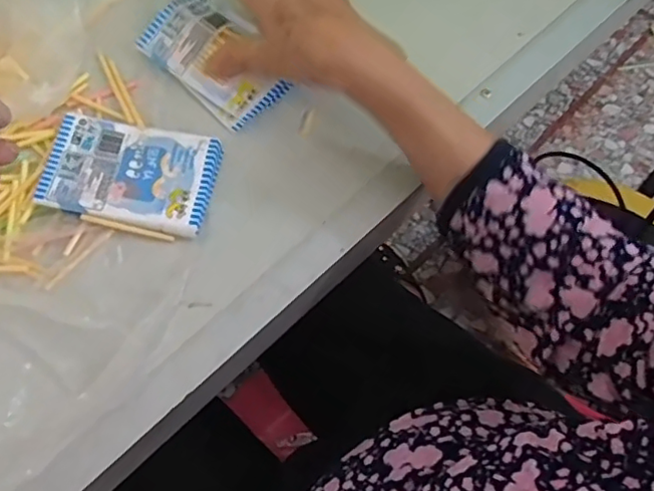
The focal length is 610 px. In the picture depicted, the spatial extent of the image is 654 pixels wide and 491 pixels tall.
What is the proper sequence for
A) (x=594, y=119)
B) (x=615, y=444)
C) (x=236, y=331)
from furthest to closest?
(x=594, y=119), (x=236, y=331), (x=615, y=444)

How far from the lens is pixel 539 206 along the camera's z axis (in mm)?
341

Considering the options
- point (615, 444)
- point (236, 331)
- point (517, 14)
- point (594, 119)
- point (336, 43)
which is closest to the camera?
point (615, 444)

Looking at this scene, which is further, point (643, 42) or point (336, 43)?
point (643, 42)

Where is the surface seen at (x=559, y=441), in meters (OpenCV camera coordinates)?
(0.115, 0.097, 0.308)

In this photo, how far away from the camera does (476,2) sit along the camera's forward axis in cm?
46.2

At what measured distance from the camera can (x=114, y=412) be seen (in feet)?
1.088

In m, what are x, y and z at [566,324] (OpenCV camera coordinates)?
(0.133, 0.044, 0.345)

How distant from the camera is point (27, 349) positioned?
0.354 metres

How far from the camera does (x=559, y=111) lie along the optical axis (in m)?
1.027

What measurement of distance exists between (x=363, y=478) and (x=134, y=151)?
253 millimetres

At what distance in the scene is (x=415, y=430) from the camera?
15.24 inches

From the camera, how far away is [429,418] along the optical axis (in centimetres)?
39.8

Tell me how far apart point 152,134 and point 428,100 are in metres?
0.182

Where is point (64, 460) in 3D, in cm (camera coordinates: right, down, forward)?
(-14.4, 11.8, 32.5)

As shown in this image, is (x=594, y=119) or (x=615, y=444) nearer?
(x=615, y=444)

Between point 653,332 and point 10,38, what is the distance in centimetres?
42.8

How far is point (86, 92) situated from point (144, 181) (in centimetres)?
8.3

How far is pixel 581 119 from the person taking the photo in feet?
3.333

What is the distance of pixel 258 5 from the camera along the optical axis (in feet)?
1.158

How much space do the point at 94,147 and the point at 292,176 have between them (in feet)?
0.432

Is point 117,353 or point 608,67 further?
point 608,67

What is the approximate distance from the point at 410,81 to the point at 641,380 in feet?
0.642
